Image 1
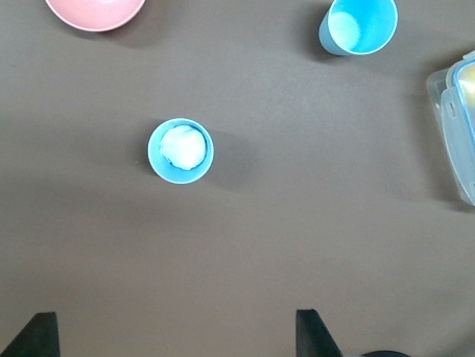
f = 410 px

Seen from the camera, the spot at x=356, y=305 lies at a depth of sixty-one centimetres.
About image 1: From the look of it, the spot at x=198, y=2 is fifty-two centimetres from the camera.
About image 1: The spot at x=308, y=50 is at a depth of fifty-four centimetres.
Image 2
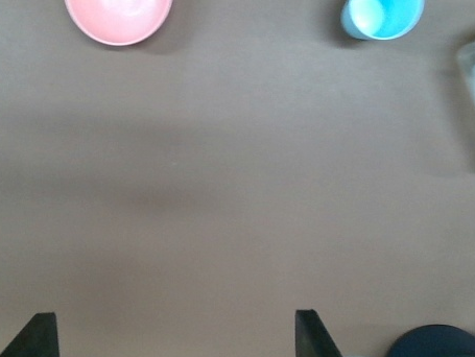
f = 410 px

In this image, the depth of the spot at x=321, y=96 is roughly fifty-six centimetres.
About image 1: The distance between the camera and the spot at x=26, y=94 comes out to fifty-two centimetres.
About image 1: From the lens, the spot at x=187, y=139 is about fifty-two centimetres away.
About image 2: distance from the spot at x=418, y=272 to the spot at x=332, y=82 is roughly thirty-one centimetres
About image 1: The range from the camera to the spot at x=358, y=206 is fifty-eight centimetres.
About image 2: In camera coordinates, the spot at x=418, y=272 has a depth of sixty-two centimetres.
